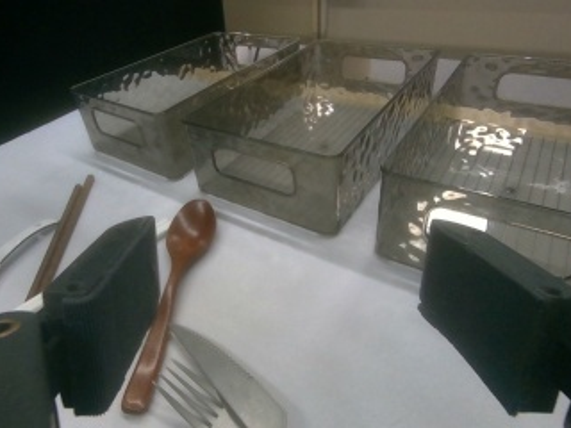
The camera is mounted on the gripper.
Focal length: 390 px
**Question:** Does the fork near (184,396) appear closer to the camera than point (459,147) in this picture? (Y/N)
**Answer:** Y.

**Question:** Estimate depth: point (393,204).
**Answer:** Around 10.5 in.

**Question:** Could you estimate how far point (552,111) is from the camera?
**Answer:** Around 16.5 in.

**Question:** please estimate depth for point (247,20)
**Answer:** Around 36.4 in.

